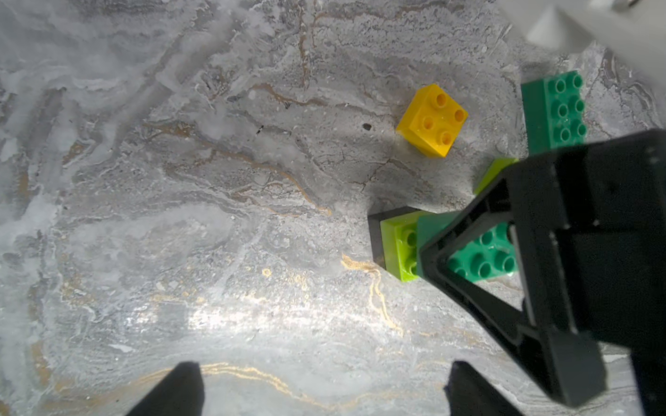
Q: At what distance from the camera does the giraffe at pixel (403, 252) appear? In cm, please. No need to be exact.
A: approximately 18 cm
Q: Using depth, how far is point (201, 26) from the giraffe at pixel (403, 252)? In cm, please. No need to be exact.
A: approximately 16 cm
Q: Depth reading at point (261, 261)? In cm, please. No need to be exact.
A: approximately 20 cm
